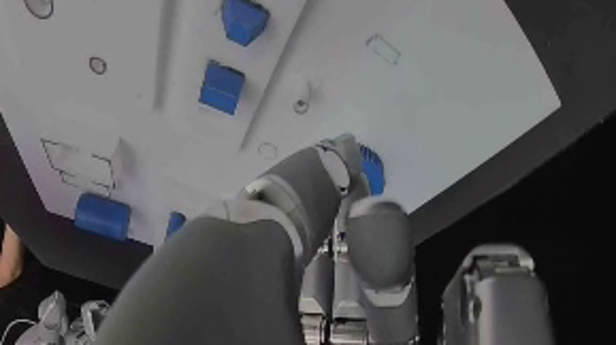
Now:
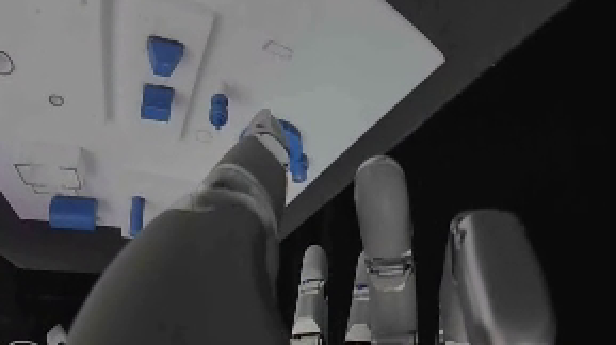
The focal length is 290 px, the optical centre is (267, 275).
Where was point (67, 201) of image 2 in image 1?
[97, 201]
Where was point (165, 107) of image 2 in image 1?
[231, 93]
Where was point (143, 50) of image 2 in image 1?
[216, 10]
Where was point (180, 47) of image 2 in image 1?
[263, 15]
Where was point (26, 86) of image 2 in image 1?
[65, 38]
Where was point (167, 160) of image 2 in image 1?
[219, 173]
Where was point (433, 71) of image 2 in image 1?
[548, 115]
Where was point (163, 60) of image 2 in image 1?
[239, 27]
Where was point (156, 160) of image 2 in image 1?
[207, 171]
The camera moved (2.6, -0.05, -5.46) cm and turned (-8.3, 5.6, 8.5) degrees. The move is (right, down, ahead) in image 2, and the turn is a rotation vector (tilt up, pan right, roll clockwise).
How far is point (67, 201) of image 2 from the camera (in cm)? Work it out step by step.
Same point in image 1: (97, 201)
Lens distortion: too large to triangulate
Depth ~ 31.2 cm
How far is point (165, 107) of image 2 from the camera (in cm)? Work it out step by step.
Same point in image 1: (231, 93)
Lens distortion: too large to triangulate
Depth ~ 18.7 cm
